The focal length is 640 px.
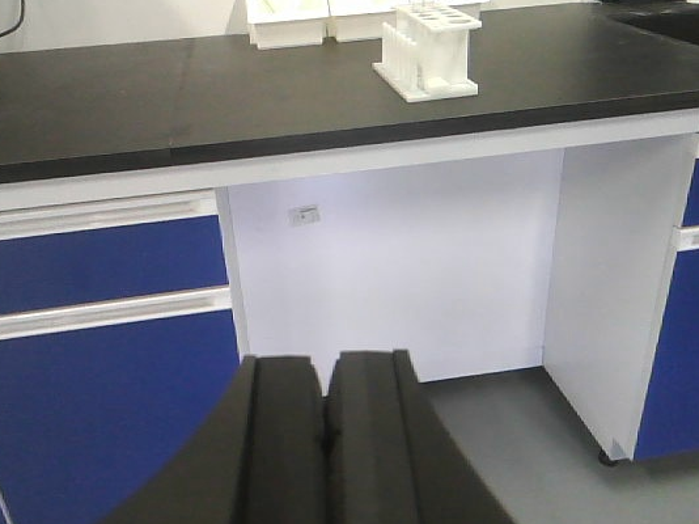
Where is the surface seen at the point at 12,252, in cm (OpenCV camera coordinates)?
(-43.4, -1.3, 81.5)

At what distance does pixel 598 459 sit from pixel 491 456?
20.4 cm

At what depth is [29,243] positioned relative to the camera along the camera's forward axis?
0.813 m

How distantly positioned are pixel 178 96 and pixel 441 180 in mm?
544

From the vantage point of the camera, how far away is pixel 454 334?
1.454m

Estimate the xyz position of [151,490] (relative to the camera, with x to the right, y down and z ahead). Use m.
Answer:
(-0.023, 0.027, 0.076)

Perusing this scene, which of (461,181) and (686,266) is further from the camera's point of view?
(461,181)

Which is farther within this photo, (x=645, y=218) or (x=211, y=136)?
(x=645, y=218)

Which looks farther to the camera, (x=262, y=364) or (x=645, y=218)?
(x=645, y=218)

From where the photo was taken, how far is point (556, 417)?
1414 millimetres

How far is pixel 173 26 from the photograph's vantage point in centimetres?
139.5

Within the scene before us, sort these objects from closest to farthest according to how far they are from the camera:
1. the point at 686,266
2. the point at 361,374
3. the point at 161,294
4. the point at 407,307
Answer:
the point at 361,374 → the point at 161,294 → the point at 686,266 → the point at 407,307

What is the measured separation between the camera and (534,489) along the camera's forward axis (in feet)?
4.102

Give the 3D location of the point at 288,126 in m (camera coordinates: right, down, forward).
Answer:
(-0.078, -0.174, 0.815)

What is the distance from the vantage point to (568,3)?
4.954 ft

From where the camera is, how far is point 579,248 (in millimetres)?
1274

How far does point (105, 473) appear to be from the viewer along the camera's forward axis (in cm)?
100.2

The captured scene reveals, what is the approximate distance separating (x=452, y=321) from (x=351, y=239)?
318mm

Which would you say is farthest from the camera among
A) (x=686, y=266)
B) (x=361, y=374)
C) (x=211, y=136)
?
(x=686, y=266)

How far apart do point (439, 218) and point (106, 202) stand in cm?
70.2

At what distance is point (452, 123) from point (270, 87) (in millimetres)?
325

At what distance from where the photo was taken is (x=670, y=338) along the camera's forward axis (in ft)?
3.518

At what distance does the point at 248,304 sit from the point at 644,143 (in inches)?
30.89
